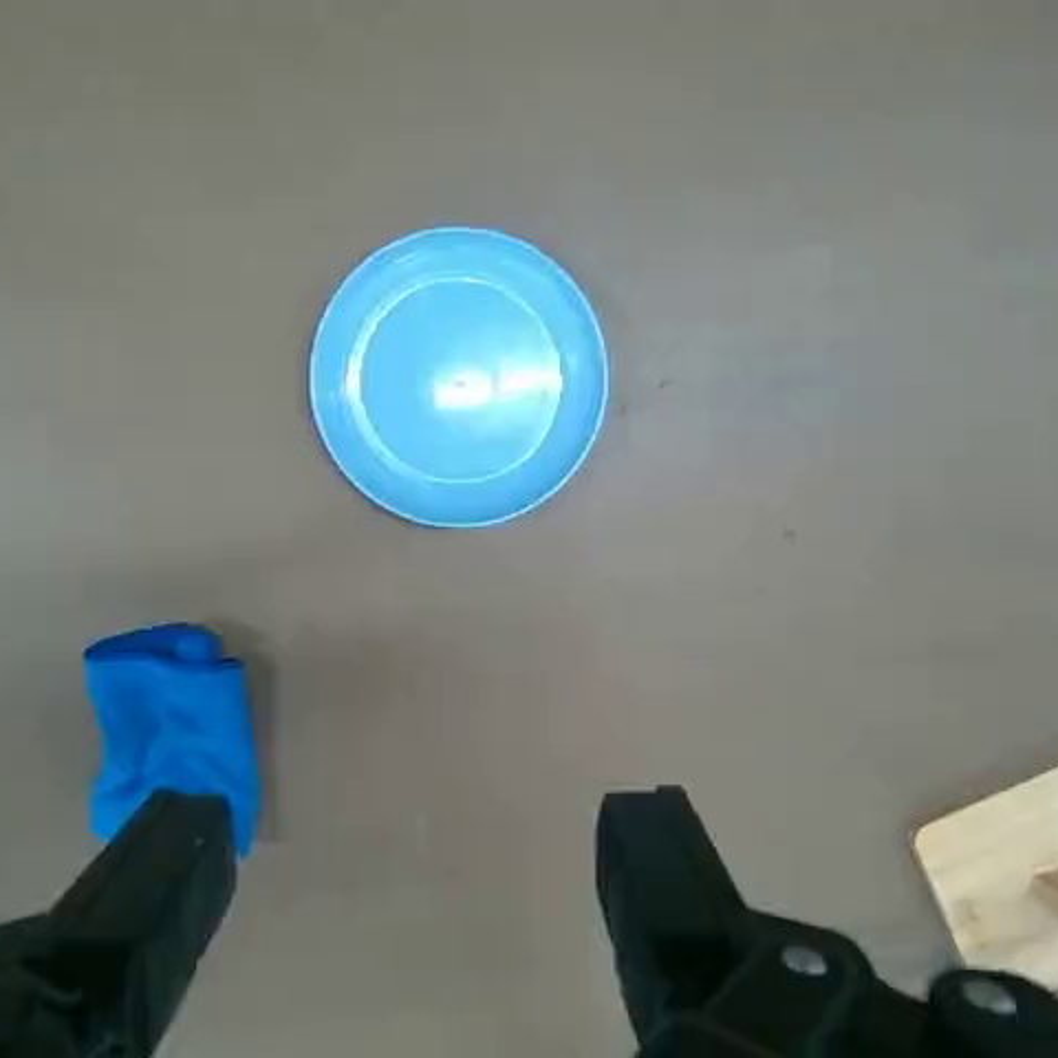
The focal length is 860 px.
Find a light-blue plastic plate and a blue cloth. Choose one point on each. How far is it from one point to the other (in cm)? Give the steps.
Light-blue plastic plate: at (457, 373), depth ≈ 58.2 cm
Blue cloth: at (164, 684), depth ≈ 57.3 cm
Difference across the image ≈ 28.9 cm
Depth difference = 58.2 - 57.3 = 0.9 cm
Total distance = sqrt(difference across the image^2 + depth difference^2) = sqrt(28.9^2 + 0.9^2) = 28.9 cm
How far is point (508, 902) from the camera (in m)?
0.629
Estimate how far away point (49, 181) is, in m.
0.571
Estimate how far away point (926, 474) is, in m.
0.602
